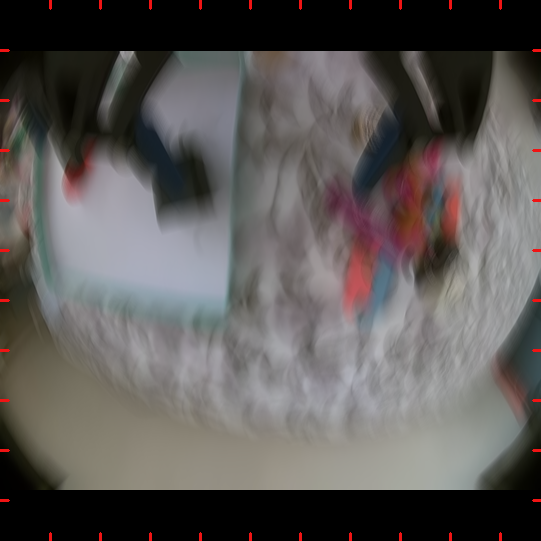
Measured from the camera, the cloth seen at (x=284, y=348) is 22.2 centimeters away.
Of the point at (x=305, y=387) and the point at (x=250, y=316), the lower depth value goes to the point at (x=250, y=316).
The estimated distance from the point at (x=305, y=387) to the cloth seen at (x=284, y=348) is 9.0 centimeters.
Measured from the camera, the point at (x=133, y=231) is 17.3 centimeters away.
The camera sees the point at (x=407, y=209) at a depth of 14.4 centimeters.
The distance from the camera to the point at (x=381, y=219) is 17.2 centimeters.
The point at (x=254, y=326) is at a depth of 21.1 centimeters.
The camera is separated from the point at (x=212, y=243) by 17.8 centimeters.
